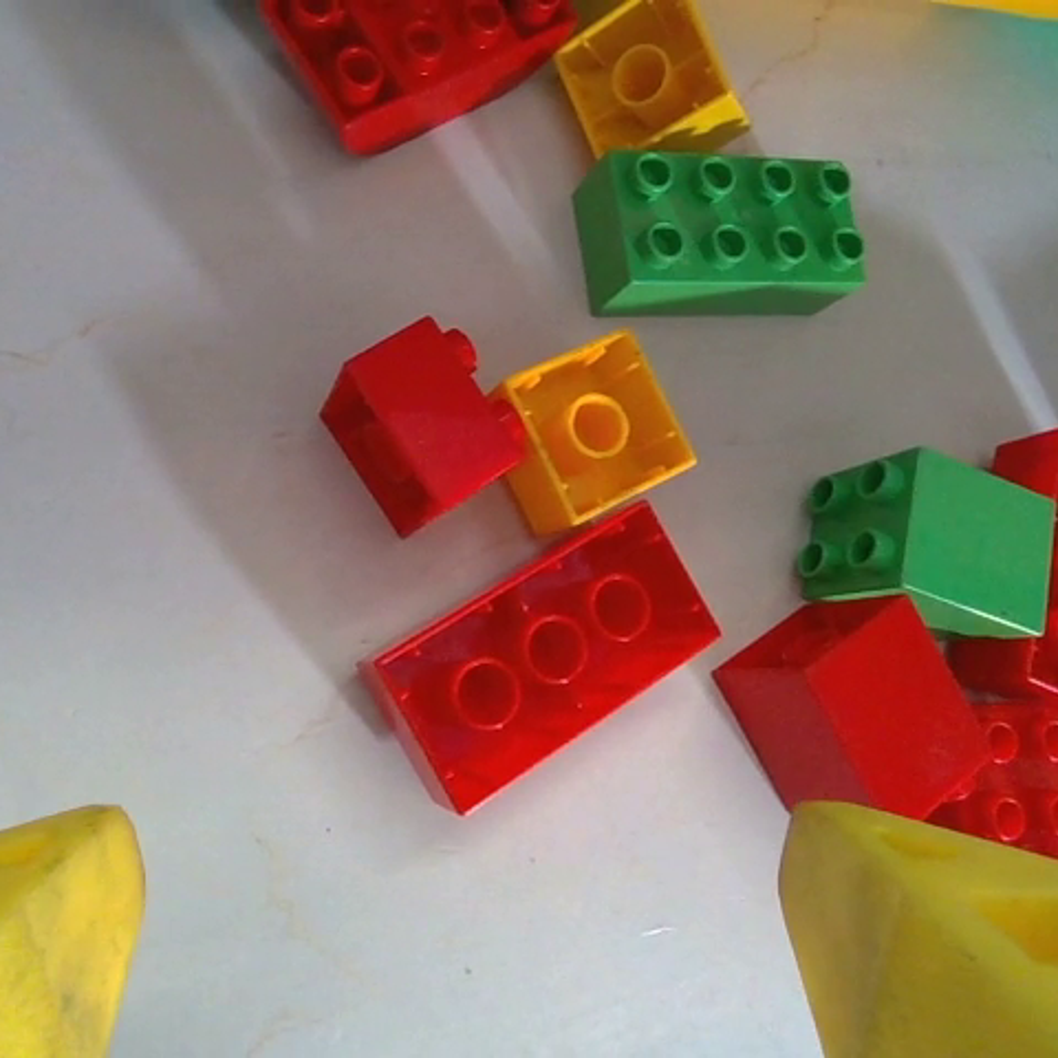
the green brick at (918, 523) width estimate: 3 cm
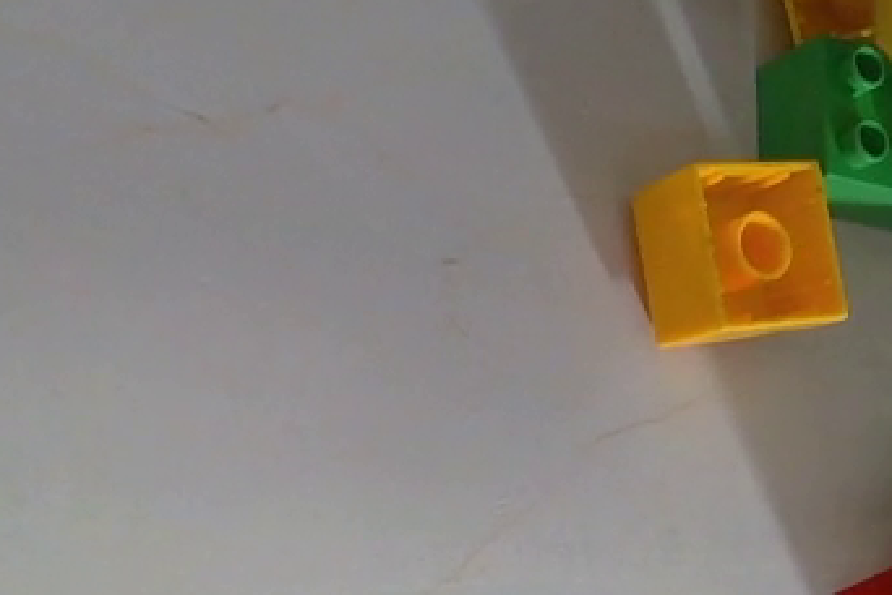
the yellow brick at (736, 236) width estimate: 4 cm
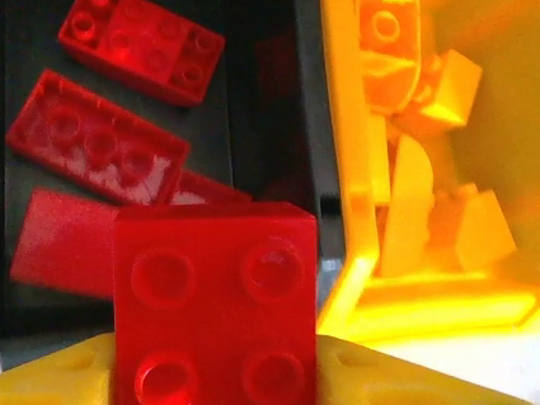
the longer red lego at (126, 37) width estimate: 3 cm
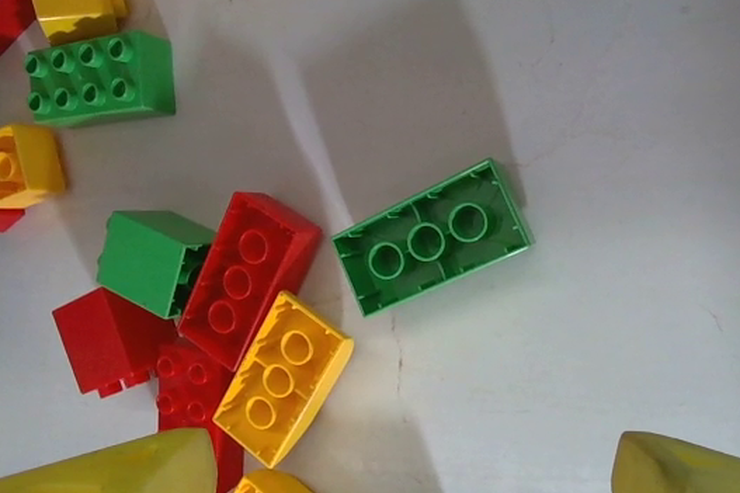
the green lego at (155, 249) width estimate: 4 cm
